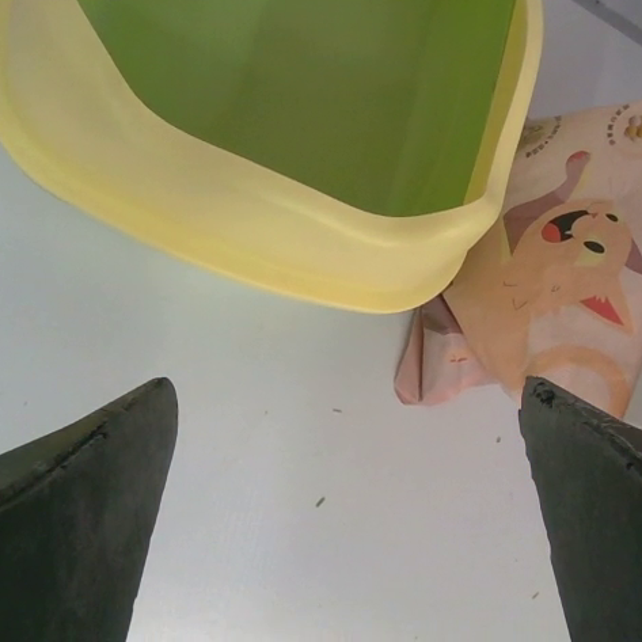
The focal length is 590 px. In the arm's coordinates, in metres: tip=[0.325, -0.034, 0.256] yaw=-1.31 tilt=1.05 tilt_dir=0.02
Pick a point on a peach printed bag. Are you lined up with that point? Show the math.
Peach printed bag: at (547, 308)
Going straight down, the gripper lands at: (203, 390)
Gap right in the image ~ 0.189 m
Gap up in the image ~ 0.049 m
Image right, in the arm's axes = (cos(yaw), sin(yaw)) = (cos(-1.31), sin(-1.31)) = (0.258, -0.966)
Image up, in the arm's axes = (-sin(yaw), cos(yaw)) = (0.966, 0.258)
Move = gap right * image right + gap up * image up = 0.189 * (0.258, -0.966) + 0.049 * (0.966, 0.258) = (0.096, -0.170) m
New position = tip + move = (0.325, -0.034) + (0.096, -0.170) = (0.421, -0.204) m
Length of the move = sqrt(0.096**2 + (-0.170)**2) = 0.195 m
Lined up (within 0.02 m)? 0.195 >= 0.02, so no
